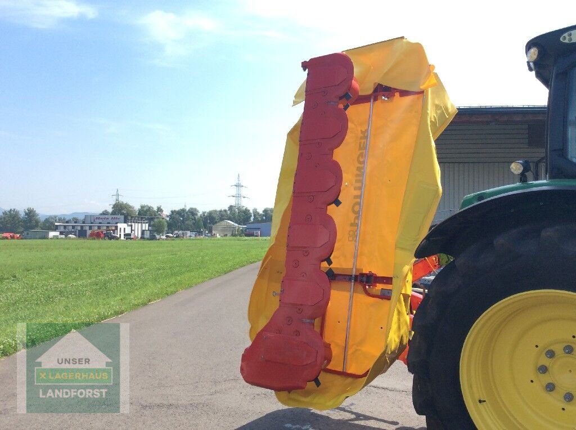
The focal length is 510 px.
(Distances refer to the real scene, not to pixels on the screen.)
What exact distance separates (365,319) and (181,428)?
1.56m

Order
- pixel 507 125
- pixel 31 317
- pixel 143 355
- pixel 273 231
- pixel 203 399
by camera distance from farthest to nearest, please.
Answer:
1. pixel 507 125
2. pixel 31 317
3. pixel 143 355
4. pixel 203 399
5. pixel 273 231

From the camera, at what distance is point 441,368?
2.48 meters

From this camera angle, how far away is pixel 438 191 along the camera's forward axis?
2896mm

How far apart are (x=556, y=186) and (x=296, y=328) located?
1.59 meters

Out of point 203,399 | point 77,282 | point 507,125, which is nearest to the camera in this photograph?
point 203,399

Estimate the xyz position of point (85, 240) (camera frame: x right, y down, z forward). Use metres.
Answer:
(-31.07, 3.84, 77.75)

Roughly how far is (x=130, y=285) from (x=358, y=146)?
10.8 metres

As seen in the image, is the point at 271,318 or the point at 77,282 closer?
the point at 271,318

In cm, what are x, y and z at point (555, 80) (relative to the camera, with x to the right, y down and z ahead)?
(150, -75, 285)

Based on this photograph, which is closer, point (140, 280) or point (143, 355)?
point (143, 355)

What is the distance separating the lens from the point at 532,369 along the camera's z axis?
240 centimetres

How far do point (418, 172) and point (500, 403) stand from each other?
1.29 meters

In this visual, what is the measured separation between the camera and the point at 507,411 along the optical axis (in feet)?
7.94

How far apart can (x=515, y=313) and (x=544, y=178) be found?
3.91ft

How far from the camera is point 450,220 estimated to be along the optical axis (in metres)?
2.64

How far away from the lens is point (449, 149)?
39.0 ft

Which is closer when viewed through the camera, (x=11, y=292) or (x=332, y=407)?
(x=332, y=407)

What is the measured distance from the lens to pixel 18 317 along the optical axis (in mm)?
8320

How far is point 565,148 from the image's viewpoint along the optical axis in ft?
9.21

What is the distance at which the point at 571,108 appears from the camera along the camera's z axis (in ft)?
9.16

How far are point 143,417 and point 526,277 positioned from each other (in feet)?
9.87

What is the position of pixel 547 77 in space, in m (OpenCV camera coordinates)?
(1.63, -0.86, 3.18)
